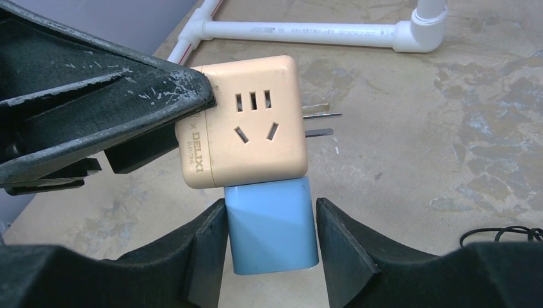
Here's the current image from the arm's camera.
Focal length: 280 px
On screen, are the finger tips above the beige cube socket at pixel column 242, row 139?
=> No.
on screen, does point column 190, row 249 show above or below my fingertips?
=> Point column 190, row 249 appears below the fingertips in the image.
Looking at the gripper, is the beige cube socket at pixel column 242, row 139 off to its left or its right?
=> Should be left.
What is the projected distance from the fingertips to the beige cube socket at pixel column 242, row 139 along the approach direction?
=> About 7 mm, forward only.
